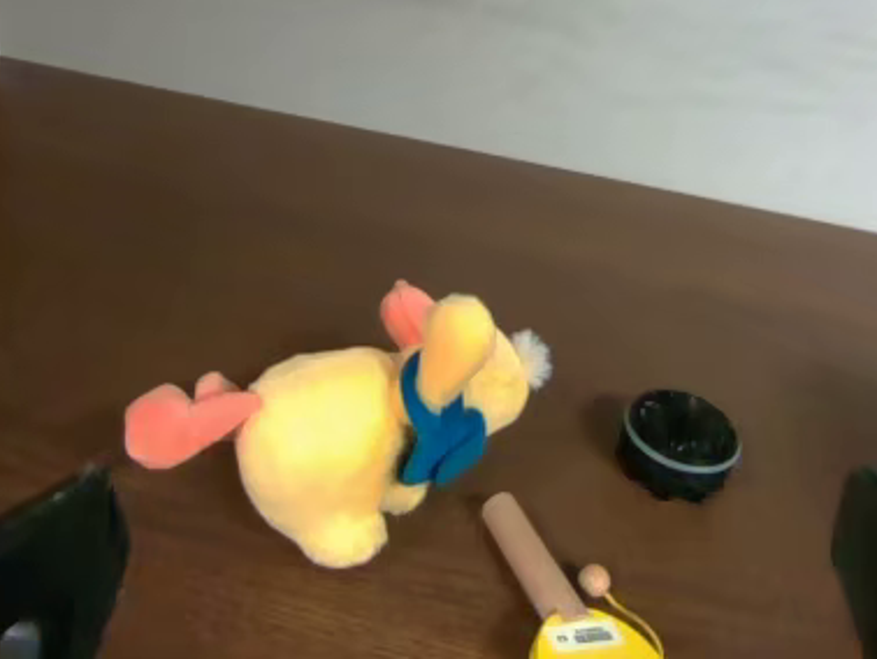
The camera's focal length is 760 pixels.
[request] Which side of the wooden handle near (537, 569), left or right in the camera view, faces away from the yellow plush duck near (339, 411)?
[reply] Right.
[request] If someone looked at this image through the back of the sheet, on which side of the yellow plush duck near (339, 411) would they see the wooden handle near (537, 569), left or right?
[reply] Left.
[request] Suppose the image is rotated 180 degrees. Which of the wooden handle near (537, 569) or the yellow plush duck near (339, 411) would end up nearer the top edge?
[reply] The wooden handle.
